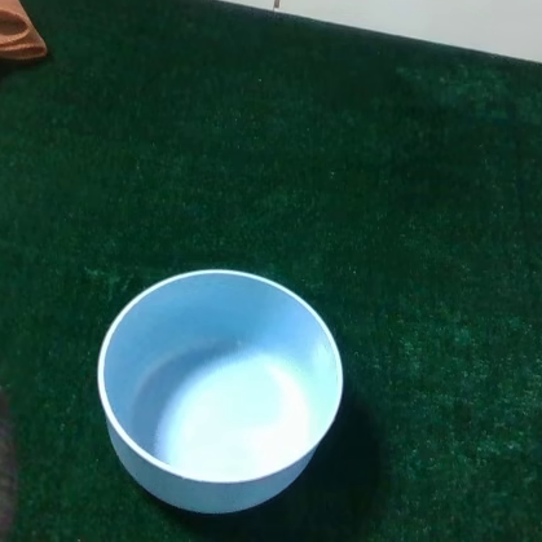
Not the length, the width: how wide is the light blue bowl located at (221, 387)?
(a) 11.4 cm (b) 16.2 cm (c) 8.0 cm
a

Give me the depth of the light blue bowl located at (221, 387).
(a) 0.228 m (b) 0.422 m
b

